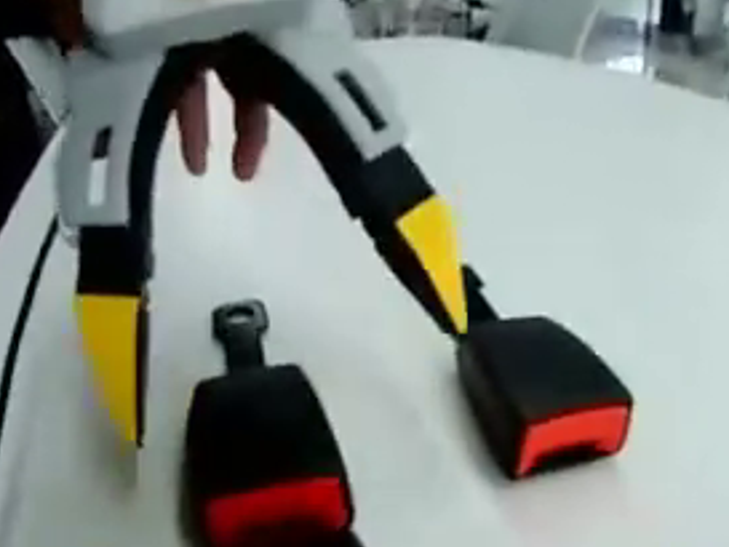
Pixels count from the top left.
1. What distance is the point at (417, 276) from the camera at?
19.2 cm.
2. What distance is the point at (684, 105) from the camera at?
83.6 cm.
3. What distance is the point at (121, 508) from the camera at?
17.7 cm.
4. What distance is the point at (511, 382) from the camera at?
19.4 cm.
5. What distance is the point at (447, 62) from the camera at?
110.8 cm.
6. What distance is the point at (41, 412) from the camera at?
22.1 cm.
